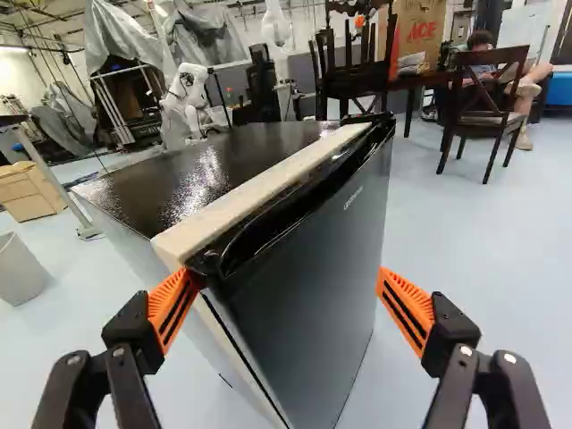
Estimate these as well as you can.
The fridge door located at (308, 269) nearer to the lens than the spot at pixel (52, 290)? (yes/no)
Yes
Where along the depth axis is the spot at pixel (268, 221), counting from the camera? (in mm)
I'd say 202 millimeters.
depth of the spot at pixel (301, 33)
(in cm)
598.5 centimeters.
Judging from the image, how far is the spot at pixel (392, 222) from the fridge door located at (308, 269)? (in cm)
About 134.2 centimeters.
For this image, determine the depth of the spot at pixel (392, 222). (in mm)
Estimated at 1441 millimeters.
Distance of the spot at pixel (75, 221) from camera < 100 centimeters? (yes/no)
No
